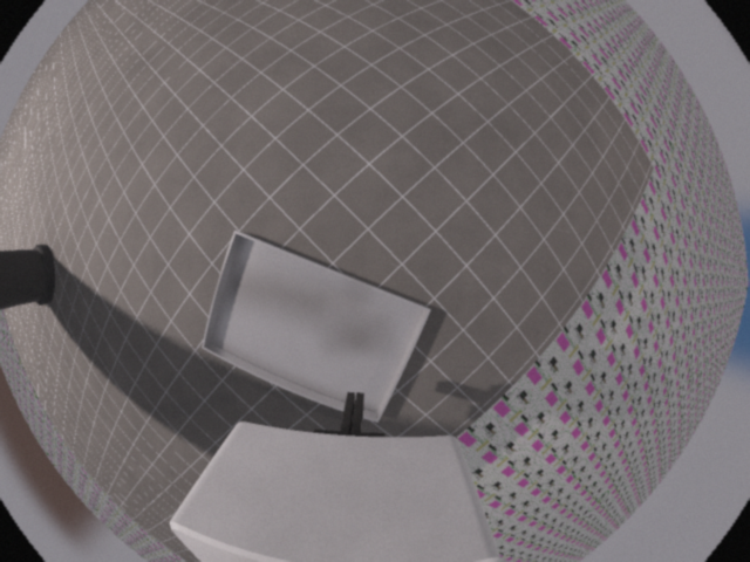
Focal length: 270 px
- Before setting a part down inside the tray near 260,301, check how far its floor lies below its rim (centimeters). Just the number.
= 1.2
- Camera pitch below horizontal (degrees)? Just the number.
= 85
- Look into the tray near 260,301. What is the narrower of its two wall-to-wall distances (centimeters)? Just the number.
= 9.6
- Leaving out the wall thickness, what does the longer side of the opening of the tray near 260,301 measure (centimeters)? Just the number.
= 15.2
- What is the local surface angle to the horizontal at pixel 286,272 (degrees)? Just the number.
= 0
